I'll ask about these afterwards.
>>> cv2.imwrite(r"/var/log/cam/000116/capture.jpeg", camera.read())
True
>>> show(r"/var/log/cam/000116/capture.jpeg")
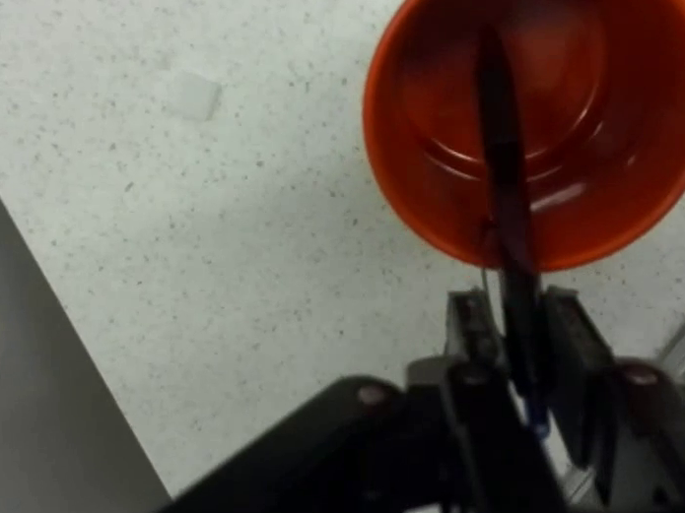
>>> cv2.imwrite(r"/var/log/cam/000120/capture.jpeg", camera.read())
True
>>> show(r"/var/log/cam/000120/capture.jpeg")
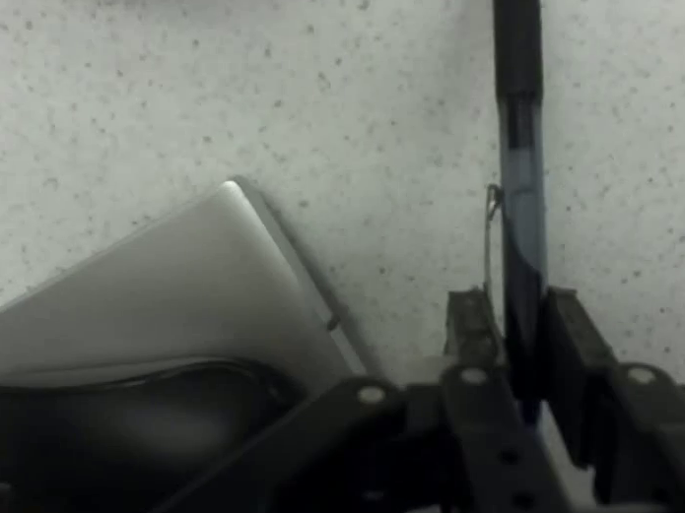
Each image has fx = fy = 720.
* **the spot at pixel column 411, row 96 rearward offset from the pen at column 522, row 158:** 1.3 in.
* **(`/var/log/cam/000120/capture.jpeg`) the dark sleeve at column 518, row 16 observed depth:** 6.8 in.
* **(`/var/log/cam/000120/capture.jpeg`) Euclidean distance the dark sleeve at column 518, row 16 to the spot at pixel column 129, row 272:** 5.0 in.
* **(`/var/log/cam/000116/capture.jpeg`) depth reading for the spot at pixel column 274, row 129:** 11.0 in.
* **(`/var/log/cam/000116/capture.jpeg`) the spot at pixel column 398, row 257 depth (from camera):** 11.5 in.
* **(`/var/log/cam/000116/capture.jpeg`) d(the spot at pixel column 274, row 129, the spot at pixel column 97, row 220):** 3.3 in.
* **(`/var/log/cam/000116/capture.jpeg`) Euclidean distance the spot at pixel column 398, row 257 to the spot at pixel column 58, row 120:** 5.6 in.
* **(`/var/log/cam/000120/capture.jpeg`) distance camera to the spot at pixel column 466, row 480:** 3.7 in.
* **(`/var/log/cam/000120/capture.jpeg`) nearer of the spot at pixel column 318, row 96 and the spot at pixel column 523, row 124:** The spot at pixel column 523, row 124.
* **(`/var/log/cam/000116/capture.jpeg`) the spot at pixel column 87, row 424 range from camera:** 15.7 in.
